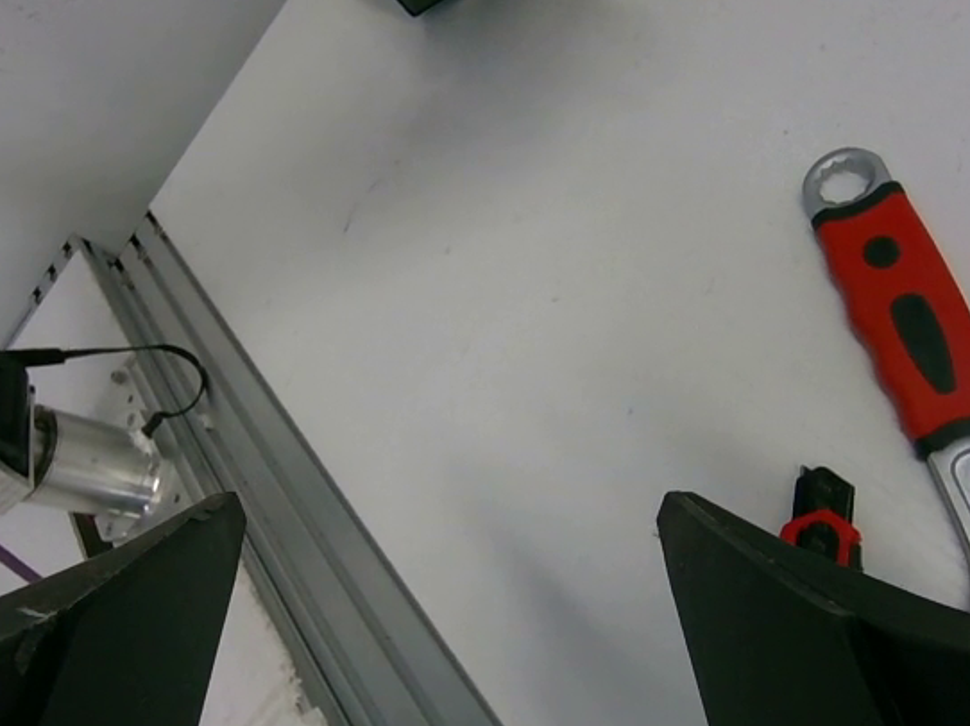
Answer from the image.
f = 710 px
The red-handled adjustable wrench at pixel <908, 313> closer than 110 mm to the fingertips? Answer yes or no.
no

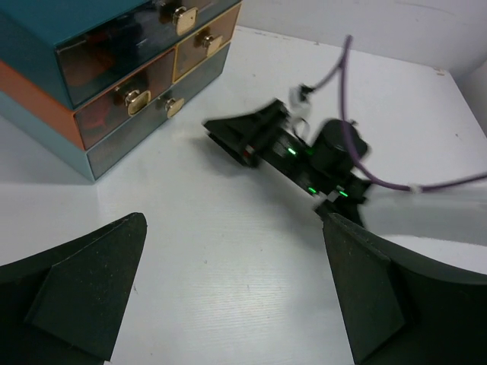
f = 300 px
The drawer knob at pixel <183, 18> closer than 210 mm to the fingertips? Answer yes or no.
no

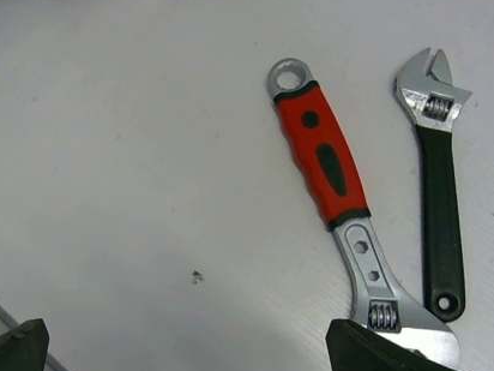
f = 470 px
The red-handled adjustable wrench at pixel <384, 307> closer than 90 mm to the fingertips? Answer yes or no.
no

